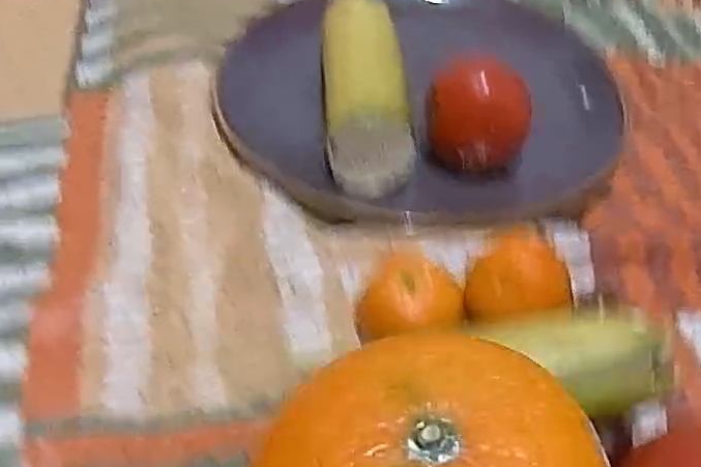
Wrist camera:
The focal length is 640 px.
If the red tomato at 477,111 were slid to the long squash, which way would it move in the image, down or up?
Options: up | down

down

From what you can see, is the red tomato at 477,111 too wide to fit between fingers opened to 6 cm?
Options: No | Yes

No

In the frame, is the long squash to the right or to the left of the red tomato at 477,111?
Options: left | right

right

